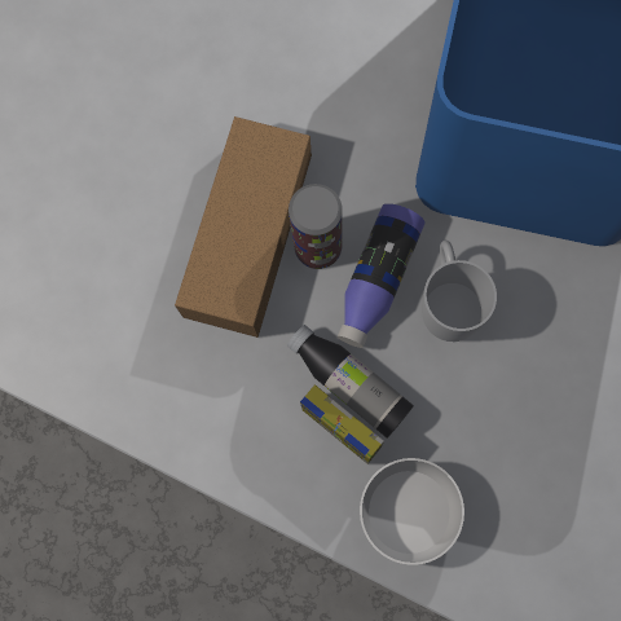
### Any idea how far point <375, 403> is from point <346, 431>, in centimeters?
5.1 centimetres

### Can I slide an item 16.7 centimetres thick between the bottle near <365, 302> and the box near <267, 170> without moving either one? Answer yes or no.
no

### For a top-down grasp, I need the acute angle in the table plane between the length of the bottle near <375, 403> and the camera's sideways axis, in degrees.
40 degrees

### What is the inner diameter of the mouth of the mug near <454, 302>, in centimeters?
7.0 centimetres

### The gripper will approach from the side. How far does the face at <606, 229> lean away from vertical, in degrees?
0 degrees

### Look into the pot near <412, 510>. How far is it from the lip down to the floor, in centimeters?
4.1 centimetres

